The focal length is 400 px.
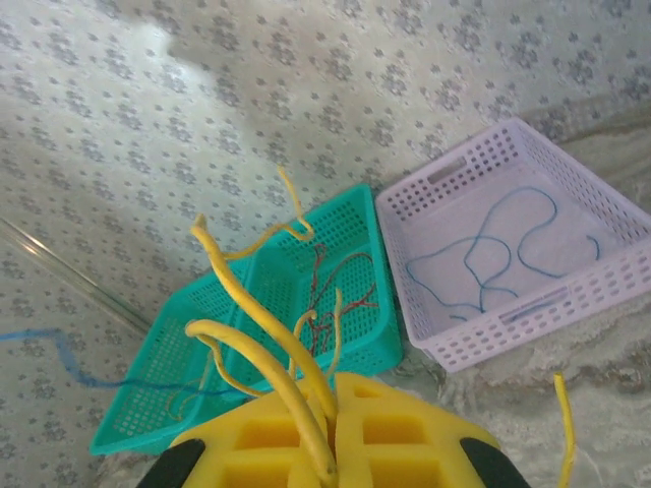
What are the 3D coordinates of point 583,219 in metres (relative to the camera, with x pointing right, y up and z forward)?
(0.324, 0.032, 0.497)

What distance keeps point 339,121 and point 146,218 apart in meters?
0.453

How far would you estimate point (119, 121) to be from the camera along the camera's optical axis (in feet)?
2.249

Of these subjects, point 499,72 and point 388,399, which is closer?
point 388,399

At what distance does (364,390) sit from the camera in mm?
82

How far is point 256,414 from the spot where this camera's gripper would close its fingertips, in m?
0.025

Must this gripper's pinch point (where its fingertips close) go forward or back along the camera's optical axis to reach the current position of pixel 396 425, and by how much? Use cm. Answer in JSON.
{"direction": "back", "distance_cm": 2.1}

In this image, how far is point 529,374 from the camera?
41.3cm

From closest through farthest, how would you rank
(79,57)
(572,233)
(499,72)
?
1. (572,233)
2. (499,72)
3. (79,57)

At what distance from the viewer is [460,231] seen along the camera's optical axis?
0.621 metres

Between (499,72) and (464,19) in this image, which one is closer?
(464,19)

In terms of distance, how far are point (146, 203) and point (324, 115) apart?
41.0 centimetres

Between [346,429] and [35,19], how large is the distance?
0.781 metres

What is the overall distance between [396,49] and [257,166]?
0.992 feet

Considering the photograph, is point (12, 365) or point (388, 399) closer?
point (388, 399)

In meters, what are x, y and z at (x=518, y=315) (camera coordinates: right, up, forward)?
(0.197, -0.073, 0.407)

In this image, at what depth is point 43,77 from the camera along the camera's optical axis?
2.126ft

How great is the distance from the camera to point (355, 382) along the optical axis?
0.085m

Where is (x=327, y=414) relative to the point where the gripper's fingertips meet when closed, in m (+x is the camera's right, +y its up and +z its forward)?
(-0.001, 0.005, -0.022)

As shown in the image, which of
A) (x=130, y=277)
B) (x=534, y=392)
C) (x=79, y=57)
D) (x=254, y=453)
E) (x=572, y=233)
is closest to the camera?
(x=254, y=453)

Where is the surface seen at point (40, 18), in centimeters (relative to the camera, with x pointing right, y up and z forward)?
(-43.0, 33.9, 59.2)

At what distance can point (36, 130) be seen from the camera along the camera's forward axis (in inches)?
28.06

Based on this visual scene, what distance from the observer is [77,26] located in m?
0.594

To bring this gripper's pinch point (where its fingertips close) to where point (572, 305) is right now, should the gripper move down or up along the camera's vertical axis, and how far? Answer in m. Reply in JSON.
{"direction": "down", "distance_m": 0.027}

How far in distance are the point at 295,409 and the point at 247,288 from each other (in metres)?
0.635

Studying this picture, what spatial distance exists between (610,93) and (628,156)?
0.115 meters

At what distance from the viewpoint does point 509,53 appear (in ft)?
1.837
